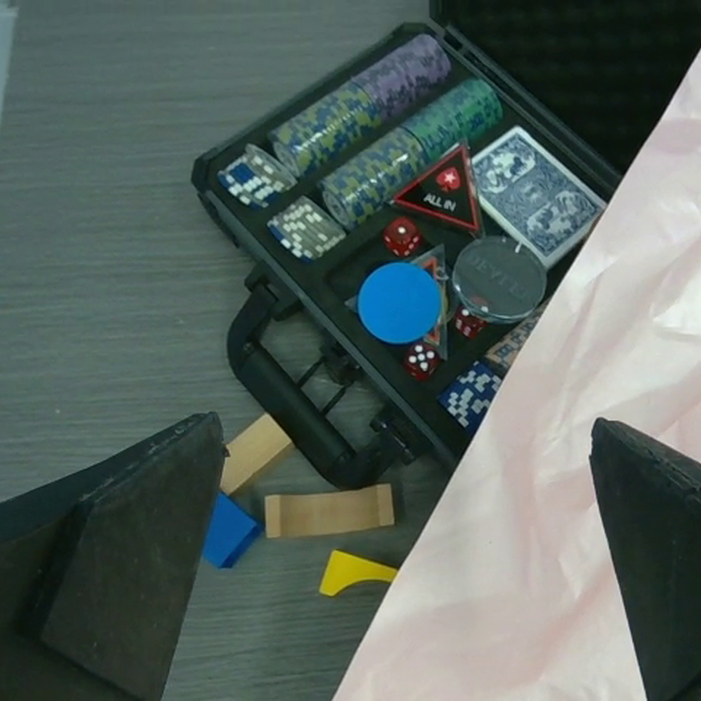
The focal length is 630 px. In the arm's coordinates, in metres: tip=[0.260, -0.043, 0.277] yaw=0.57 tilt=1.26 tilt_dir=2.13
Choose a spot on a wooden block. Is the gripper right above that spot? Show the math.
Wooden block: pixel (341, 511)
Spot straight below the gripper: (390, 542)
Gap right in the picture ~ -0.031 m
Gap up in the picture ~ 0.017 m
Picture right, in the arm's axes = (cos(yaw), sin(yaw)) = (cos(0.57), sin(0.57)) = (0.842, 0.540)
Picture up, in the arm's axes = (-sin(yaw), cos(yaw)) = (-0.540, 0.842)
Move = gap right * picture right + gap up * picture up = -0.031 * (0.842, 0.540) + 0.017 * (-0.540, 0.842) = (-0.035, -0.002) m
Target = tip + move = (0.260, -0.043) + (-0.035, -0.002) = (0.225, -0.045) m
Length of the move = sqrt((-0.035)**2 + (-0.002)**2) = 0.035 m
Lined up (within 0.02 m)? 0.035 >= 0.02, so no
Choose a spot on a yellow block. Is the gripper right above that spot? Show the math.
Yellow block: pixel (349, 570)
Spot straight below the gripper: (390, 542)
Gap right in the picture ~ -0.023 m
Gap up in the picture ~ -0.017 m
Picture right, in the arm's axes = (cos(yaw), sin(yaw)) = (cos(0.57), sin(0.57)) = (0.842, 0.540)
Picture up, in the arm's axes = (-sin(yaw), cos(yaw)) = (-0.540, 0.842)
Move = gap right * picture right + gap up * picture up = -0.023 * (0.842, 0.540) + (-0.017) * (-0.540, 0.842) = (-0.010, -0.027) m
Target = tip + move = (0.260, -0.043) + (-0.010, -0.027) = (0.250, -0.070) m
Length of the move = sqrt((-0.010)**2 + (-0.027)**2) = 0.029 m
Lined up (within 0.02 m)? 0.029 >= 0.02, so no
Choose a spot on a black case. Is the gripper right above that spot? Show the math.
Black case: pixel (595, 57)
Spot straight below the gripper: (390, 542)
Gap right in the picture ~ 0.138 m
Gap up in the picture ~ 0.317 m
Picture right, in the arm's axes = (cos(yaw), sin(yaw)) = (cos(0.57), sin(0.57)) = (0.842, 0.540)
Picture up, in the arm's axes = (-sin(yaw), cos(yaw)) = (-0.540, 0.842)
Move = gap right * picture right + gap up * picture up = 0.138 * (0.842, 0.540) + 0.317 * (-0.540, 0.842) = (-0.055, 0.341) m
Target = tip + move = (0.260, -0.043) + (-0.055, 0.341) = (0.205, 0.298) m
Length of the move = sqrt((-0.055)**2 + 0.341**2) = 0.345 m
Lined up (within 0.02 m)? 0.345 >= 0.02, so no
